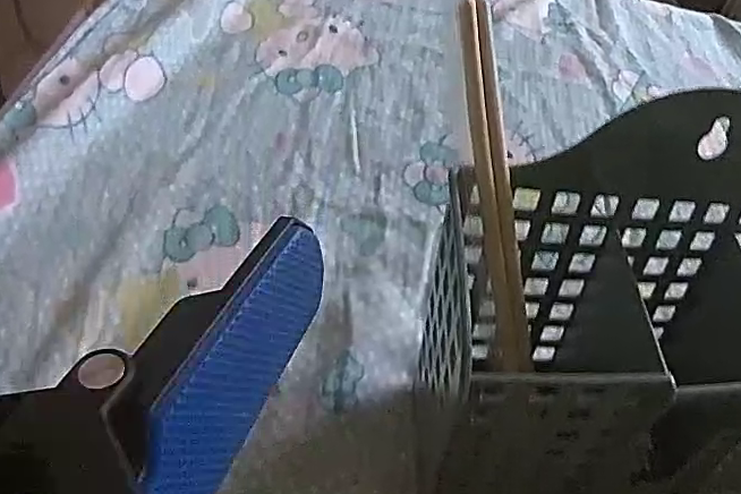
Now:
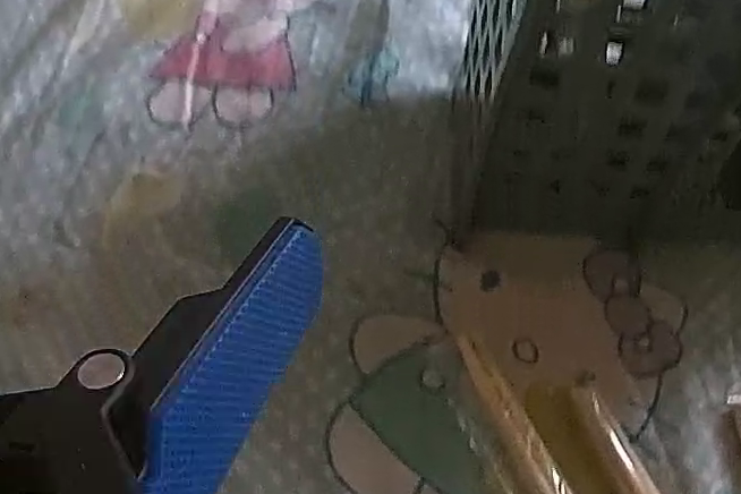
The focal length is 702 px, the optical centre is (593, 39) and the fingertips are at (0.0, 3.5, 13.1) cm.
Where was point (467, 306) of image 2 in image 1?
out of view
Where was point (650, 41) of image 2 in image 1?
[561, 409]
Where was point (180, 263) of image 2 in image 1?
out of view
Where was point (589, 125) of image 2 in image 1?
[521, 453]
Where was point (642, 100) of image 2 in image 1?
[562, 437]
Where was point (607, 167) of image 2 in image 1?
[541, 471]
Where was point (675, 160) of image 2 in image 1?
[597, 464]
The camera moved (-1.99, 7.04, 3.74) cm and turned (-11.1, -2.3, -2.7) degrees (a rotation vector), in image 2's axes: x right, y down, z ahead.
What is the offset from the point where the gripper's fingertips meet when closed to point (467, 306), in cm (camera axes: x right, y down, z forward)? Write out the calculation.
Same point in image 1: out of view, so can't triangulate
Estimated depth ~ 18.8 cm
Right of the camera ~ -3.6 cm
Down from the camera ~ 7.6 cm
From the fingertips = (right, down, depth) - fingertips = (-3.6, 7.6, 18.8) - (0.0, 3.5, 13.1) = (-3.6, 4.1, 5.7) cm
If I closed now, would that point be between the fingertips? no
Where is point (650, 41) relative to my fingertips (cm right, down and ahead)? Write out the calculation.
Same point in image 1: (561, 409)
Lens distortion: too large to triangulate
Estimated depth ~ 16.4 cm
Right of the camera = (x - centre x) * depth / focal length = (650 - 593) * 16.4 / 702 = 1.3 cm
Down from the camera = (y - centre y) * depth / focal length = (41 - 39) * 16.4 / 702 = 0.0 cm
From the fingertips = (right, down, depth) - fingertips = (1.3, 0.0, 16.4) - (0.0, 3.5, 13.1) = (1.3, -3.5, 3.3) cm
If I closed now, would that point be between the fingertips? no
